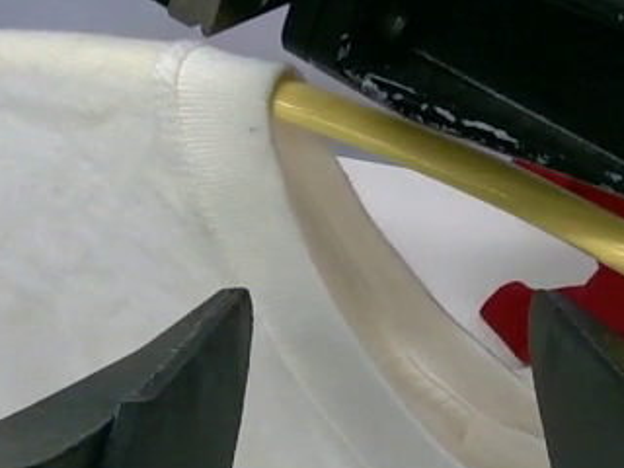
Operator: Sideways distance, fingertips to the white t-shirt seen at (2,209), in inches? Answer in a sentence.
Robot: The sideways correction needed to align the end effector with the white t-shirt seen at (2,209) is 4 inches left.
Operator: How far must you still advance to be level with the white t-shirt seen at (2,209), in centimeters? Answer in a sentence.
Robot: The remaining forward travel before the fingers are even with the white t-shirt seen at (2,209) is 4 centimeters.
